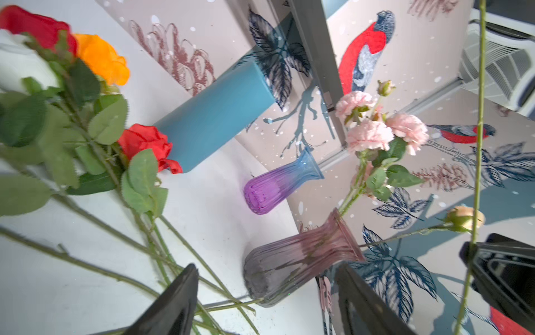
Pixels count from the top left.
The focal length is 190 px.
Input: Of the two ends of the x-interval covering the pink bloom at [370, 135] and the purple-blue vase, which, right or left, is set by the pink bloom?
Output: right
Input: Splitting the image down the middle and listing items per half, on which half's list, right or left, does the pink bloom appear?
Output: right
Input: Would a camera move just long enough to touch the purple-blue vase be too short to touch the pink bloom?
Output: no
Input: Assuming the pink bloom and the purple-blue vase were identical in real size, which would cover more pixels, the purple-blue vase or the pink bloom?
Output: the pink bloom
